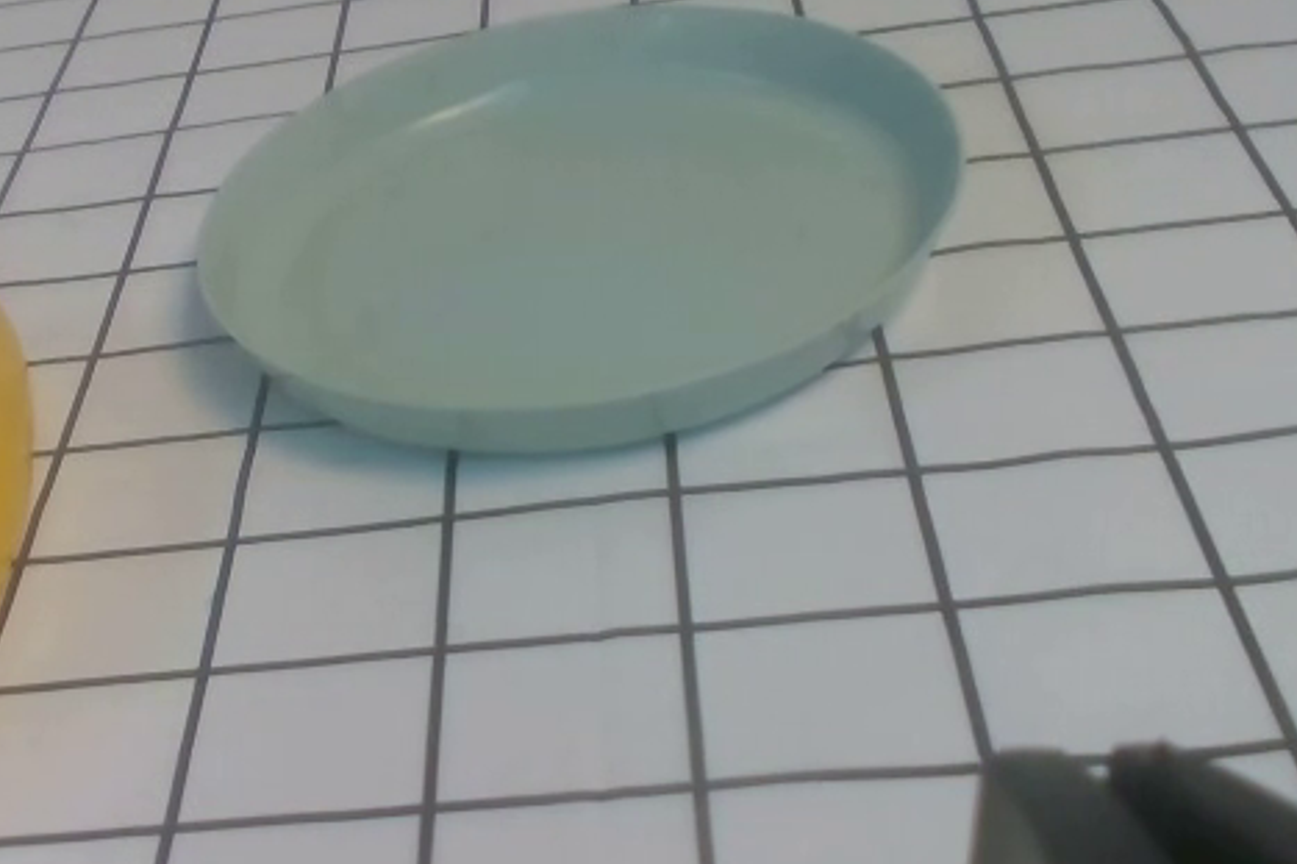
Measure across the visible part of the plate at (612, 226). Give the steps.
True span ≈ 20.6 cm
Opposite edges: (203, 290), (960, 173)
Apparent span = √((960 − 203)² + (290 − 173)²) = 766 px
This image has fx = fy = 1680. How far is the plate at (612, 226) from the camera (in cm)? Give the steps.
Depth = focal length × true span / apparent span = 1680 × 20.6 / 766 = 45.2 cm
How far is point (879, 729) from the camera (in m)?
0.33
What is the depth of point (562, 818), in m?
0.32
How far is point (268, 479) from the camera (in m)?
0.42
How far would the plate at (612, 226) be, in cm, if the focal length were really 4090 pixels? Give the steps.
Depth = focal length × true span / apparent span = 4090 × 20.6 / 766 = 110.0 cm
